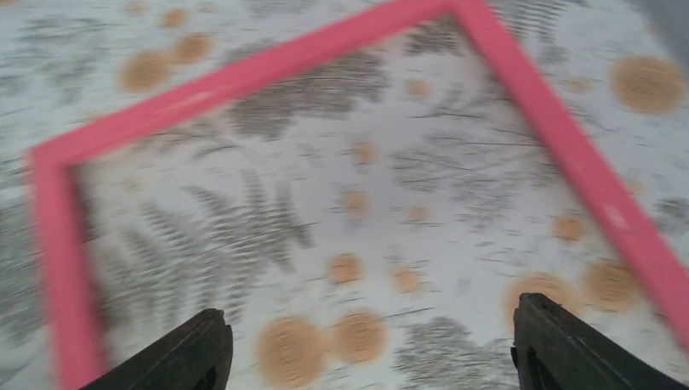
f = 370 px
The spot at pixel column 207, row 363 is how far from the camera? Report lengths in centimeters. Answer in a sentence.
The distance between the camera and the spot at pixel column 207, row 363 comes out to 8.6 cm.
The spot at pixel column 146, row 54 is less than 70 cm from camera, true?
yes
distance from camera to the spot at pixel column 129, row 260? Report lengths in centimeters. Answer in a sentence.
The camera is separated from the spot at pixel column 129, row 260 by 23.7 cm.
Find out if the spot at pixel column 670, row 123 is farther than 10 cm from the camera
yes
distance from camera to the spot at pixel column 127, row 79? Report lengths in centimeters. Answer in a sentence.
The depth of the spot at pixel column 127, row 79 is 28.7 cm.
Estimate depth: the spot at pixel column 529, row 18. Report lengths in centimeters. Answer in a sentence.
Seen from the camera, the spot at pixel column 529, row 18 lies at a depth of 27.0 cm.
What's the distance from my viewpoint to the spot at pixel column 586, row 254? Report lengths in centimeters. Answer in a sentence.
In this image, the depth of the spot at pixel column 586, row 254 is roughly 21.1 cm.
